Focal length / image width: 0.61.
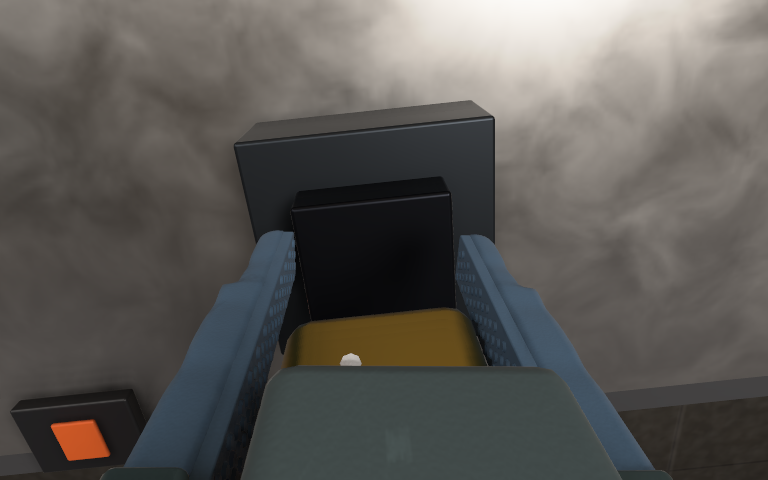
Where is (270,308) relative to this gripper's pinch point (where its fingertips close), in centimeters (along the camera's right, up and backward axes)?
(-2.6, -1.2, 4.7)

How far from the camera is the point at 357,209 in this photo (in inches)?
8.08

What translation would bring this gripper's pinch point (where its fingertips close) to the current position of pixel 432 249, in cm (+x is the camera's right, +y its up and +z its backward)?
(2.4, 0.1, -4.6)

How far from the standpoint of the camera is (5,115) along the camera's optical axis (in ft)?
0.836

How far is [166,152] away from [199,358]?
201 millimetres

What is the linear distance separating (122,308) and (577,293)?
29.5 cm

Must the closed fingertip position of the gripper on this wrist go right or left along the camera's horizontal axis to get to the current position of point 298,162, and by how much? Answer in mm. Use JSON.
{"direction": "left", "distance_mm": 37}

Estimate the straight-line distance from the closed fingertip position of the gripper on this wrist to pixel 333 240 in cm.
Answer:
4.7

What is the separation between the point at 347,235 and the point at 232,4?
0.433 ft

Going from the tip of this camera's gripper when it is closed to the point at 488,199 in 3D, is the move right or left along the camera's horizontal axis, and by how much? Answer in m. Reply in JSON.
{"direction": "right", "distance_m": 0.053}

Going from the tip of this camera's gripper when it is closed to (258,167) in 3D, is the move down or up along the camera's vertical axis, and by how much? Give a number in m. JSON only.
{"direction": "up", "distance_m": 0.039}

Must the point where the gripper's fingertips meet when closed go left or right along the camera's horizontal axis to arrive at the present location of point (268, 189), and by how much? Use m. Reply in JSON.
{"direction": "left", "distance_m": 0.052}

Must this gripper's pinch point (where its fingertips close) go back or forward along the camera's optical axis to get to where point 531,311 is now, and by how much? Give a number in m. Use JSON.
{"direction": "back", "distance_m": 0.048}

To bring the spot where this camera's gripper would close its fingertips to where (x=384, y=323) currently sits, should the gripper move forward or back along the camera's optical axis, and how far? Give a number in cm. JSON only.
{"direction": "back", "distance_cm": 3.5}

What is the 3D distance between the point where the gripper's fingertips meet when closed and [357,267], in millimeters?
50

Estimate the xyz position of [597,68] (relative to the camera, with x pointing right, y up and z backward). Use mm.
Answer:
(115, 92, -257)

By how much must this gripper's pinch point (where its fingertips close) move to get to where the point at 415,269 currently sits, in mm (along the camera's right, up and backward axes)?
(17, -8, -50)

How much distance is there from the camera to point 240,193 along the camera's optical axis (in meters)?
0.278

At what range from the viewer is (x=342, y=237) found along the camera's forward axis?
8.28 inches

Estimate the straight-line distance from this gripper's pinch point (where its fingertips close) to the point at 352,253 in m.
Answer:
0.047
